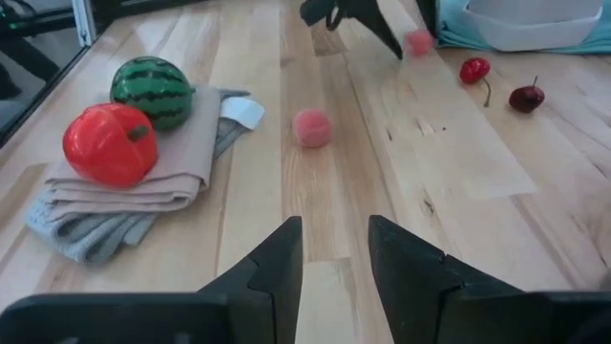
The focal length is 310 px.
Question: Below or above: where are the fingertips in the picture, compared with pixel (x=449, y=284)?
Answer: above

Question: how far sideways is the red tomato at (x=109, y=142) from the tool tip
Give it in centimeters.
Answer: left 14.1 centimeters

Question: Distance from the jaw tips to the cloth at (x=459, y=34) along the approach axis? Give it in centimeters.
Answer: 26.8 centimeters

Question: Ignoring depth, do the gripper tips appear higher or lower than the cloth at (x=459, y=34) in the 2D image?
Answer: lower

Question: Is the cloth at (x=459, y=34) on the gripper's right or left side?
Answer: right

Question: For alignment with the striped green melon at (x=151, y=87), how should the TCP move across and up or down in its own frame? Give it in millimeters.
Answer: left 130 millimeters, up 35 millimeters

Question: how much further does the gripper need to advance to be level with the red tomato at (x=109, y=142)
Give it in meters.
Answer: 0.101 meters

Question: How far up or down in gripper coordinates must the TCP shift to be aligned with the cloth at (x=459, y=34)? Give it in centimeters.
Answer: up 8.0 centimeters

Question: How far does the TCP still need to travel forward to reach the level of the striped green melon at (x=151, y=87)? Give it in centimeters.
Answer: 14.8 centimeters

